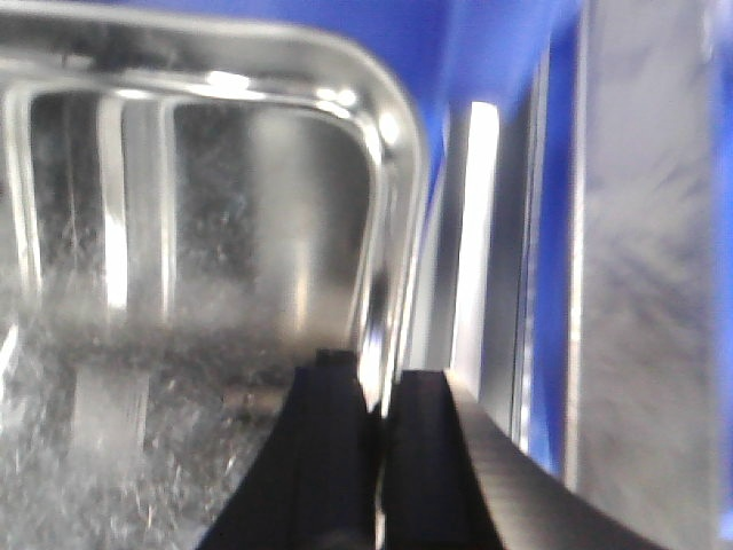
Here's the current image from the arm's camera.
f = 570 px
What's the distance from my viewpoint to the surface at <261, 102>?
0.16 m
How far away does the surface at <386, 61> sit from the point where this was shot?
0.15 m
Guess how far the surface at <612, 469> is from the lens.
0.15 m
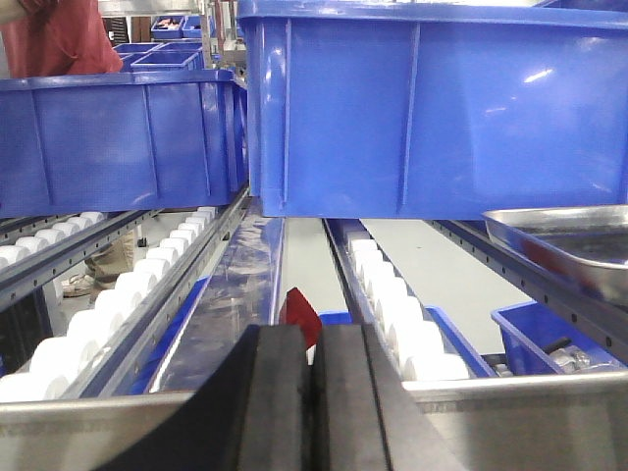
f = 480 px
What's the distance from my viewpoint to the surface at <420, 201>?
0.42 m
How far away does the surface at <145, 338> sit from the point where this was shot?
0.29 m
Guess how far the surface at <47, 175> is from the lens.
0.60 m
